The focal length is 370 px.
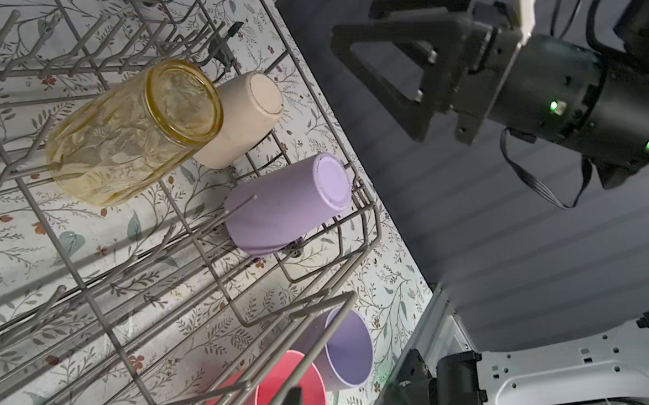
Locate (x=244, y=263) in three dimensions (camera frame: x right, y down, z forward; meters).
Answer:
(-0.099, 0.071, 0.474)

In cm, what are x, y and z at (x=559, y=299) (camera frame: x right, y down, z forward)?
(45.6, 17.6, 70.2)

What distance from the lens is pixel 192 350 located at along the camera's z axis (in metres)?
0.387

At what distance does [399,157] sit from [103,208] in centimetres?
57.0

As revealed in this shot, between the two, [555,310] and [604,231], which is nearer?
[604,231]

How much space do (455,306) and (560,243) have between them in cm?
25.3

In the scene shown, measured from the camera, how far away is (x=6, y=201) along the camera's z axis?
0.328 metres

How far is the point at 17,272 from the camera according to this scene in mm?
314

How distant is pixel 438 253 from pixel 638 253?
0.350 meters

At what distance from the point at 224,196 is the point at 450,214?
48.2 centimetres

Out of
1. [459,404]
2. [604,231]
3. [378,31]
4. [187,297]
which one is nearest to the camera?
[378,31]

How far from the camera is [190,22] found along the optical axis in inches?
23.11

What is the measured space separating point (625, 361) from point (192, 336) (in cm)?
45.7

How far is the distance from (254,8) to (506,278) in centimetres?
71.7

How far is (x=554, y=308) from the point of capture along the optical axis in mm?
711

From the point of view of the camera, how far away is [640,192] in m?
0.591

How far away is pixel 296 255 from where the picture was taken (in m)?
0.520

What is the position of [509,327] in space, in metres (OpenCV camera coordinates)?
(0.392, 0.246, 0.771)

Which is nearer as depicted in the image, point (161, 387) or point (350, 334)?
point (161, 387)

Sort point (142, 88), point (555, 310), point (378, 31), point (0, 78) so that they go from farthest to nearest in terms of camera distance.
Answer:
point (555, 310) → point (0, 78) → point (142, 88) → point (378, 31)

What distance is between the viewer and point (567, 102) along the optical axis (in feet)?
0.702

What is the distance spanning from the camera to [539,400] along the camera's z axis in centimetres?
44.1

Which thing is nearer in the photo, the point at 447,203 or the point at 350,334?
the point at 350,334
